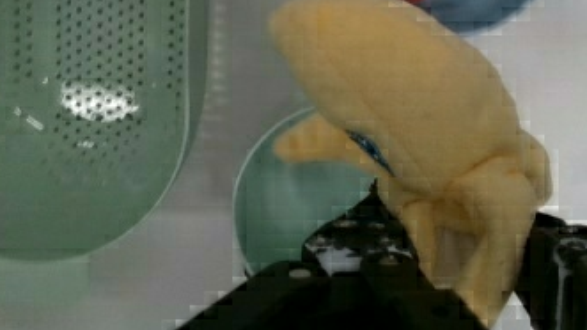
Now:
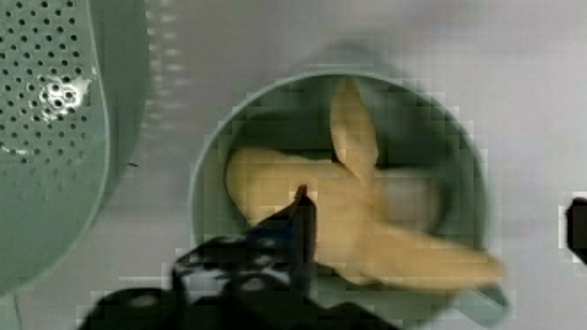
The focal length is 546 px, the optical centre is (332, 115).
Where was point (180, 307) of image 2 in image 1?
on the gripper
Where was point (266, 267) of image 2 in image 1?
on the gripper
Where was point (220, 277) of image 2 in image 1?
on the gripper
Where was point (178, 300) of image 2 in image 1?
on the gripper
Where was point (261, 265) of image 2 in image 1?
on the gripper
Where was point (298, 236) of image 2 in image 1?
on the gripper
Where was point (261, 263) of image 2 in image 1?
on the gripper
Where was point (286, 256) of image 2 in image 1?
on the gripper
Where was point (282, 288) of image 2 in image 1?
on the gripper
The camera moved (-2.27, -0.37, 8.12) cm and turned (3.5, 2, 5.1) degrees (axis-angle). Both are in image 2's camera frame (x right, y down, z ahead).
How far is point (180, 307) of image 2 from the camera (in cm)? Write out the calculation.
In image 1: it moves with the camera, so can't triangulate
Depth by eye ≈ 9.7 cm
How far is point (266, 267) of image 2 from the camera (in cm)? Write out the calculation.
In image 1: it moves with the camera, so can't triangulate
Depth by eye ≈ 11.0 cm
